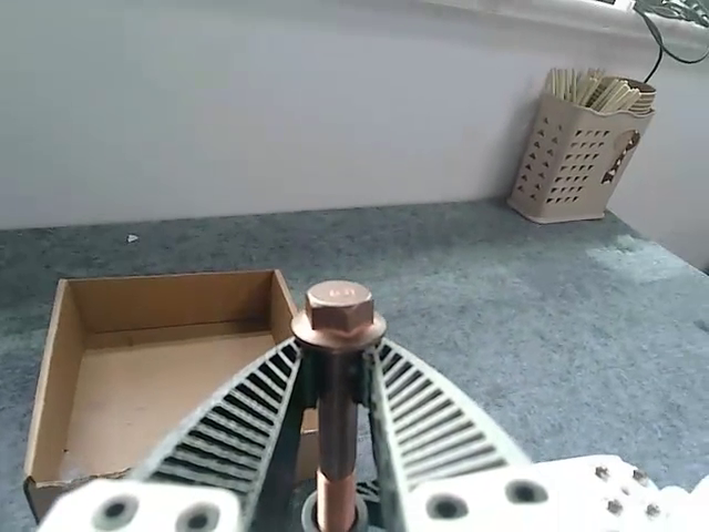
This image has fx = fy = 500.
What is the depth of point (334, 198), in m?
0.595
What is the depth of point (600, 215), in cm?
73.5
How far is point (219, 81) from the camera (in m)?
0.457
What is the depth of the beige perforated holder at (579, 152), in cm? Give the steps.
Physical size ≈ 15.1 cm
Edge pixels: (559, 221), (595, 112)
Size in pixels = √((595 − 559)² + (221 − 112)²) = 115 px
Distance from the camera = focal length × physical size ÷ size in pixels = 500 × 15.1 ÷ 115 = 65.7 cm
